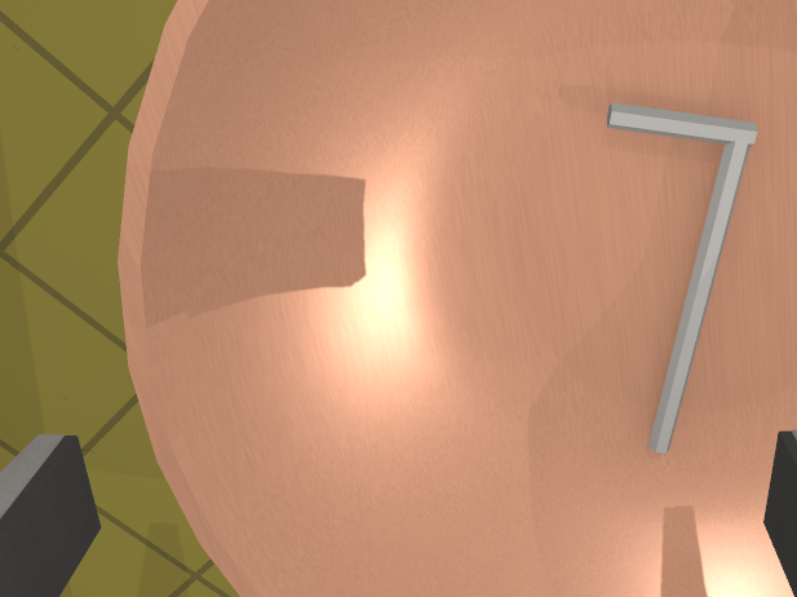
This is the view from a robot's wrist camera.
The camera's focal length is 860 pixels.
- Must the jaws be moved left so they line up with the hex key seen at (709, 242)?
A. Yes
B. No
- B
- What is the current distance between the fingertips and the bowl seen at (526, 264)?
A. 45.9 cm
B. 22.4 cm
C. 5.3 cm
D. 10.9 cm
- C
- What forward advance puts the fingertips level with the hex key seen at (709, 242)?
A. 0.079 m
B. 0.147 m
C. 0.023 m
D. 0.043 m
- D
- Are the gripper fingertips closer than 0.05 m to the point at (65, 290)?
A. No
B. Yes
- A
